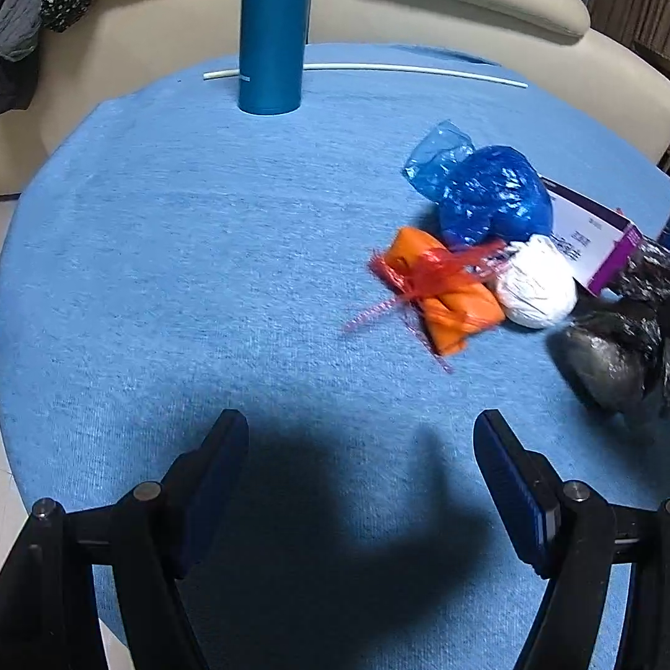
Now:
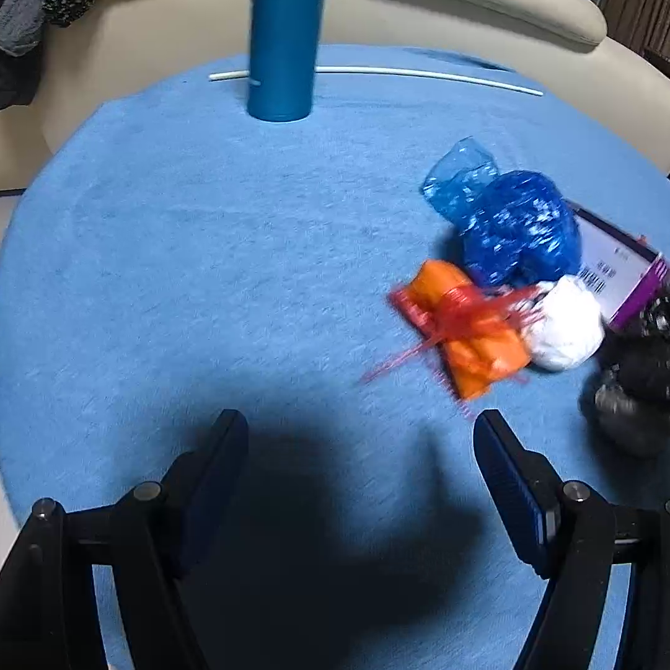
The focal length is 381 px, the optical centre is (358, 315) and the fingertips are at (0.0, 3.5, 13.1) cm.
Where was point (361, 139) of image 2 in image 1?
[346, 129]
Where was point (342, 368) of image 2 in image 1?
[324, 325]
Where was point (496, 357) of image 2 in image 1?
[470, 310]
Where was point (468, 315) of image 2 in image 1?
[439, 272]
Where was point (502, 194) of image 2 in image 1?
[473, 166]
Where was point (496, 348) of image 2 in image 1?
[469, 302]
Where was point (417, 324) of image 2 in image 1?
[395, 286]
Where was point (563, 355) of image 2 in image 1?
[537, 310]
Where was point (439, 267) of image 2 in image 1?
[413, 233]
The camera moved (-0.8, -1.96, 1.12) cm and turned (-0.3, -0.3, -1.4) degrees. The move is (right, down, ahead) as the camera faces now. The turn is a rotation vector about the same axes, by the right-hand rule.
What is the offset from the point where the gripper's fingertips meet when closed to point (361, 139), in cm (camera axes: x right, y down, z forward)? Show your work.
In image 1: (346, 129)
Lens distortion: too large to triangulate
Depth by eye ~ 30.2 cm
Right of the camera ~ 0.3 cm
Down from the camera ~ -15.1 cm
Offset = (right, down, depth) - fingertips = (0.3, -15.1, 30.2) - (0.0, 3.5, 13.1) = (0.3, -18.6, 17.1) cm
Between the fingers? no
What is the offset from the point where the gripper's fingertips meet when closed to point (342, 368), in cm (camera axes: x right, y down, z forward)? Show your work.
In image 1: (324, 325)
Lens distortion: small
Corrected for the turn = (324, 325) rotated by (0.3, 0.3, 1.4) degrees = (326, 322)
Shift in y = 322 - 368 = -46 px
Pixels from centre = 322 - 315 = 7 px
Depth = (focal length * move down - pixels from centre * move ahead) / shift = (381 * (-1.96) - 7 * 1.12) / (-46) = (-746.76 - 7.84) / (-46) = -754.6 / (-46) = 16.4 cm
Right of the camera = (x - centre x) * depth / focal length = (342 - 358) * 16.4 / 381 = -0.7 cm
Down from the camera = (y - centre y) * depth / focal length = (368 - 315) * 16.4 / 381 = 2.3 cm
Offset = (right, down, depth) - fingertips = (-0.7, 2.3, 16.4) - (0.0, 3.5, 13.1) = (-0.7, -1.2, 3.3) cm
Between the fingers? no
